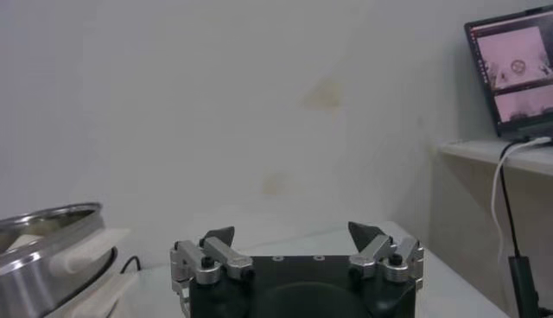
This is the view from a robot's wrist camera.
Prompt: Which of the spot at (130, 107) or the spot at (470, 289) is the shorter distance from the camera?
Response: The spot at (470, 289)

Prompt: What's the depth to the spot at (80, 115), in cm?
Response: About 61.5cm

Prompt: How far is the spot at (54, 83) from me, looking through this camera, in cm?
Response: About 60.4cm

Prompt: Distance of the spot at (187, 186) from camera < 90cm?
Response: Yes

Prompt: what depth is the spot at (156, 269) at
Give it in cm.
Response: About 66.4cm

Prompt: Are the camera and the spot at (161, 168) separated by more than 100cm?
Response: No

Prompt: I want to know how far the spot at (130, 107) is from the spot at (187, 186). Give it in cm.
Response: About 21.1cm

